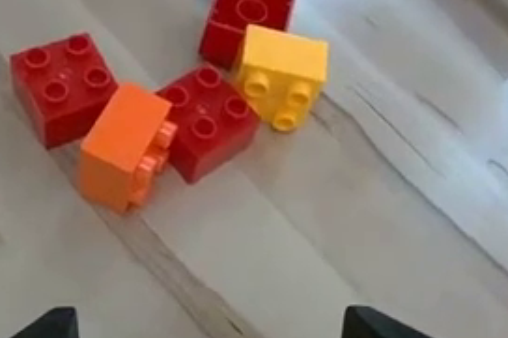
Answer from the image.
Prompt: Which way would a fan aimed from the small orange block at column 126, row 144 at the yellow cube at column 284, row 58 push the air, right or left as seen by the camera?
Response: right

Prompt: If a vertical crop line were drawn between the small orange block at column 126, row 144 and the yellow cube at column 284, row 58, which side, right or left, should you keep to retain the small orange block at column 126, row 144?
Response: left

